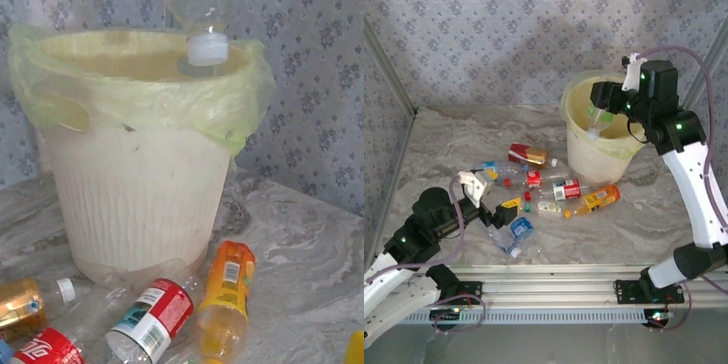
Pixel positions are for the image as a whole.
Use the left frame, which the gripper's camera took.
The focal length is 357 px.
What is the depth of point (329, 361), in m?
0.433
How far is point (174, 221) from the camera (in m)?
0.428
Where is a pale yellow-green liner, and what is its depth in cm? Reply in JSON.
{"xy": [140, 100], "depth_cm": 31.8}
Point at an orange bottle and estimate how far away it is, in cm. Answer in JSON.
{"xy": [224, 299], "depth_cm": 42.4}
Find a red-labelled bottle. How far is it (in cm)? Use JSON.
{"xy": [151, 321], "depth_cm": 38.8}
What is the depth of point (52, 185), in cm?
72.1
